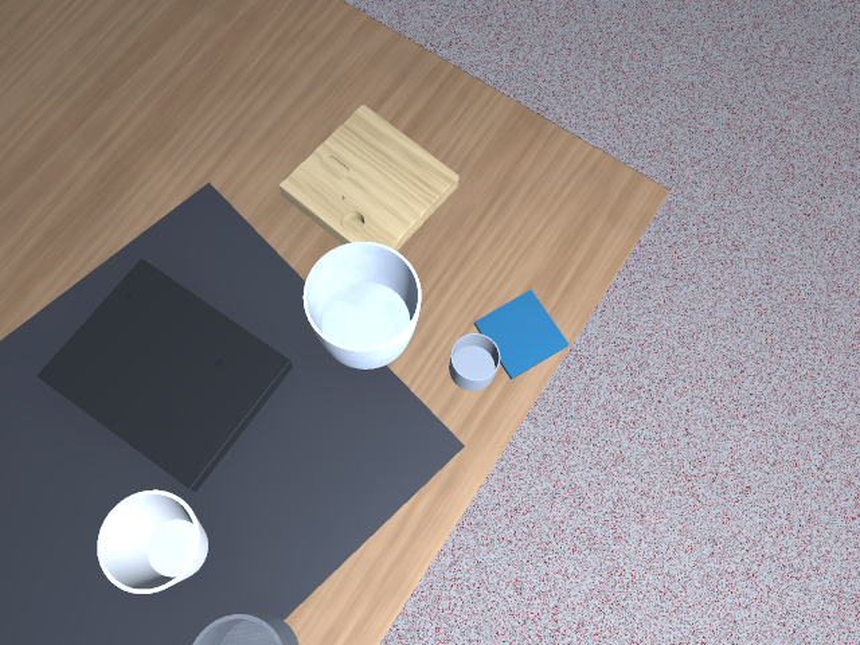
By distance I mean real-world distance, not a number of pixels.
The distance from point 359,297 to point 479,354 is 0.117 m.
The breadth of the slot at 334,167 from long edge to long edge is 0.015 m.
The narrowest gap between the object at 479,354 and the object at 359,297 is 0.035 m.
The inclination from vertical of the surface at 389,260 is 4°.
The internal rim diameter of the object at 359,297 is 0.089 m.
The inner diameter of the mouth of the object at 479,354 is 0.039 m.
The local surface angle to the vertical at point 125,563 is 9°.
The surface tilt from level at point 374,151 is 0°.
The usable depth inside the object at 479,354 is 0.030 m.
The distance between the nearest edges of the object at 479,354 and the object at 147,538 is 0.231 m.
